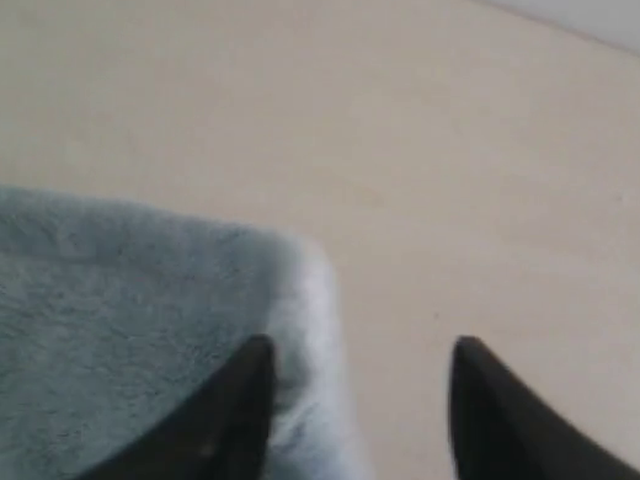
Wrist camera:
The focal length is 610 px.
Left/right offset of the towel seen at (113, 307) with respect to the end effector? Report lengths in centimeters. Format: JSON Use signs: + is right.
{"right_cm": -8.5}

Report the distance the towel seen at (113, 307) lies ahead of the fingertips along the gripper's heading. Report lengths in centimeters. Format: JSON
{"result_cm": 8.4}

